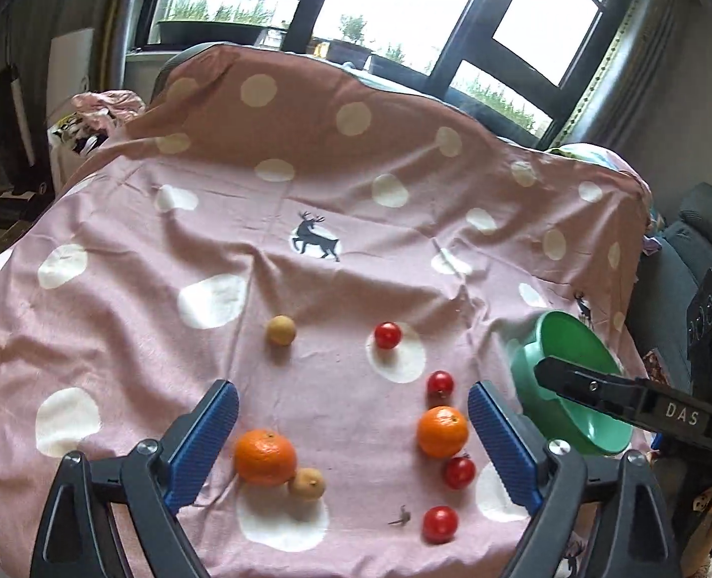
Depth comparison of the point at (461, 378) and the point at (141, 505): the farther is the point at (461, 378).
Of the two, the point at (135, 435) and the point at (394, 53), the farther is the point at (394, 53).
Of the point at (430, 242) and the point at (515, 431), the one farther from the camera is the point at (430, 242).
